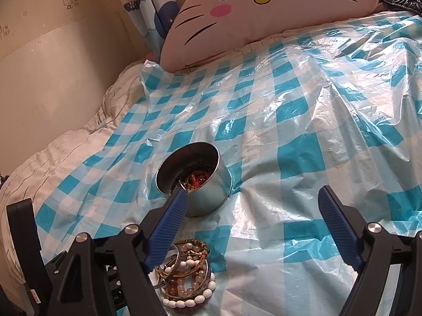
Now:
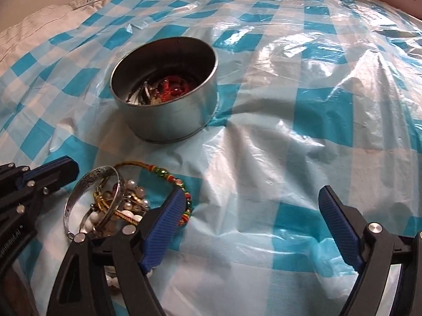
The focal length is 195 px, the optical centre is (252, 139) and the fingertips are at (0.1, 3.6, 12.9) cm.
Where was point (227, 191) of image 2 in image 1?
[249, 228]
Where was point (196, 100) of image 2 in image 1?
[215, 181]
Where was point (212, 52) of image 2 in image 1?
[214, 148]
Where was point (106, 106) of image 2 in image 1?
[157, 203]
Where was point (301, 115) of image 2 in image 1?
[283, 165]
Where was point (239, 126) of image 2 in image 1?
[248, 188]
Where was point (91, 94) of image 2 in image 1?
[142, 199]
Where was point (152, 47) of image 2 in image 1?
[174, 156]
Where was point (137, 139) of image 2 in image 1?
[186, 218]
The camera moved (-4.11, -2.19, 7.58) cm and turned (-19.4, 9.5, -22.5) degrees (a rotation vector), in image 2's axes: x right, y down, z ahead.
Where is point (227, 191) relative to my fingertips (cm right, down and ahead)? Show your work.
In image 1: (249, 228)
Lens distortion: too large to triangulate
Depth by eye ≈ 13.0 cm
Right of the camera = (x − centre x) × depth / focal length = (227 − 252) × 13.0 / 195 = -1.7 cm
Down from the camera = (y − centre y) × depth / focal length = (191 − 139) × 13.0 / 195 = 3.5 cm
Offset = (right, down, depth) − fingertips = (-1.7, 3.5, 13.0) − (0.1, 3.6, 12.9) = (-1.8, -0.1, 0.1) cm
Would closing now pinch that exact spot? yes
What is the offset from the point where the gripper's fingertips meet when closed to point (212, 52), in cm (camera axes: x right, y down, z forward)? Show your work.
In image 1: (214, 148)
Lens distortion: too large to triangulate
Depth by eye ≈ 15.9 cm
Right of the camera ≈ -3.6 cm
Down from the camera ≈ -7.8 cm
Offset = (right, down, depth) − fingertips = (-3.6, -7.8, 15.9) − (0.1, 3.6, 12.9) = (-3.7, -11.4, 3.0) cm
Would closing now pinch that exact spot? no
